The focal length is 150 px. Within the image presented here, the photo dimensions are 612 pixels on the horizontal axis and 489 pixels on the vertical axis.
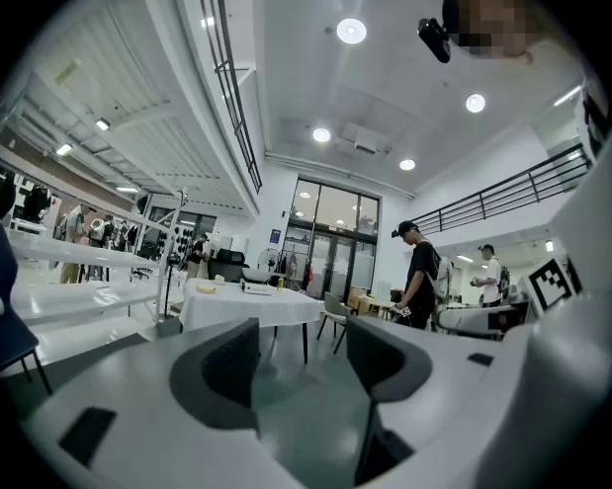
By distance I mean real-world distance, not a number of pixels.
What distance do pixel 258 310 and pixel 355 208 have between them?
562.1 cm

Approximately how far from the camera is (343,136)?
411.4cm

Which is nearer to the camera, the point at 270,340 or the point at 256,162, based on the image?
the point at 270,340

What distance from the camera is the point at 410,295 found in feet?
3.80

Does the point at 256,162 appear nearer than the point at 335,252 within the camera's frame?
Yes

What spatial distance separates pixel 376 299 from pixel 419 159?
211.90 inches

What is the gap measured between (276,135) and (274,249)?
4234 mm

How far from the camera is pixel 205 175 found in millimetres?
2786

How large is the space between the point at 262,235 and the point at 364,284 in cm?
401.7

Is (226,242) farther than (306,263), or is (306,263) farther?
(306,263)

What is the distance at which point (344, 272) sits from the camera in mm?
5225

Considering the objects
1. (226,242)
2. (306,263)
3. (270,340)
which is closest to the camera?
(270,340)

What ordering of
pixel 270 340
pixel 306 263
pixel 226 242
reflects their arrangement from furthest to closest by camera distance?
pixel 306 263
pixel 226 242
pixel 270 340

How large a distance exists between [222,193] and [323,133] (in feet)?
10.95

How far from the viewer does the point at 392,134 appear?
380.7 cm

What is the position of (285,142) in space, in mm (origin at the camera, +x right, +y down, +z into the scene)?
(-800, -3973, 5149)

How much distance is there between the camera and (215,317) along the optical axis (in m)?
0.80

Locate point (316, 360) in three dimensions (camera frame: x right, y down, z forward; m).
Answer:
(0.125, 1.307, 1.431)

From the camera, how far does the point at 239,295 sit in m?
1.07

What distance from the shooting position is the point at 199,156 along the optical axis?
215.1 centimetres

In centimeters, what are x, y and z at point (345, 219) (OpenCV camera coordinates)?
(151.5, -95.2, 558.7)

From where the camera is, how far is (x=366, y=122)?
3.69m

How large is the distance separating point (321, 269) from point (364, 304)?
1.83 metres
